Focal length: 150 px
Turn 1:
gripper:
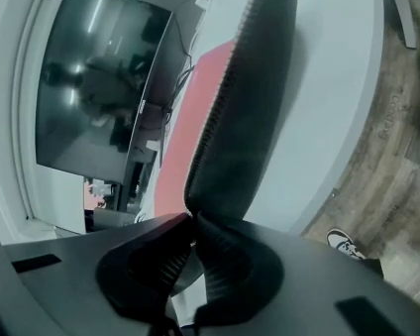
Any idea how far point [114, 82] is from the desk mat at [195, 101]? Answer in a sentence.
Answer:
The distance of point [114, 82] from the desk mat at [195, 101] is about 274 mm.
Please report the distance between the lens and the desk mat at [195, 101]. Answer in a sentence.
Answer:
The desk mat at [195, 101] sits 307 mm from the camera.
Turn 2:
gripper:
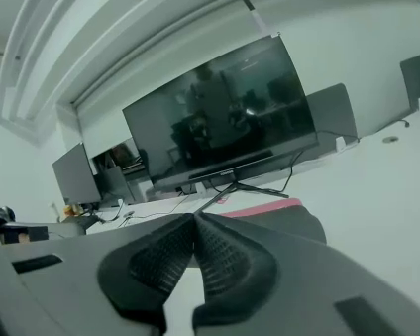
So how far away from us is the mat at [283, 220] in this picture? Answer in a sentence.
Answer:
Looking through the camera, the mat at [283, 220] is about 357 mm away.
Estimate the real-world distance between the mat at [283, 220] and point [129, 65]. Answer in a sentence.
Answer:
The straight-line distance between the mat at [283, 220] and point [129, 65] is 1336 mm.
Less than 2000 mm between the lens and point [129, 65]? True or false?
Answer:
True
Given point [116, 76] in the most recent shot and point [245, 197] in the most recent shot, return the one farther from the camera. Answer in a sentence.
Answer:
Of point [116, 76] in the most recent shot and point [245, 197] in the most recent shot, the more distant from the viewpoint is point [116, 76] in the most recent shot.
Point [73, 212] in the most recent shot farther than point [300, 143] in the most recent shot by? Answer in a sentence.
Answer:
Behind point [300, 143] in the most recent shot, at a greater camera distance, sits point [73, 212] in the most recent shot, by 541 mm.
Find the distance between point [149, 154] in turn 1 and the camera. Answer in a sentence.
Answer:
Point [149, 154] in turn 1 is at a depth of 638 mm.
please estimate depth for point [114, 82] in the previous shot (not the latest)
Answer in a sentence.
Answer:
Point [114, 82] in the previous shot (not the latest) lies at roughly 345 mm from the camera.
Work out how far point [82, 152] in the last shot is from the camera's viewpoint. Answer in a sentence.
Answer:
From the look of it, point [82, 152] in the last shot is 711 mm from the camera.
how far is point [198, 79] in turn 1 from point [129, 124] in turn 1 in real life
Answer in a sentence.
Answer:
In the real scene, point [129, 124] in turn 1 and point [198, 79] in turn 1 are separated by 276 mm, point to point.
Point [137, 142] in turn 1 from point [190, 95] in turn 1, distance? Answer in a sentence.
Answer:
Measured in 3D, the distance from point [137, 142] in turn 1 to point [190, 95] in turn 1 is 355 mm.
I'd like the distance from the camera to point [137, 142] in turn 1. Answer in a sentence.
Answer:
From the lens, point [137, 142] in turn 1 is about 578 mm away.
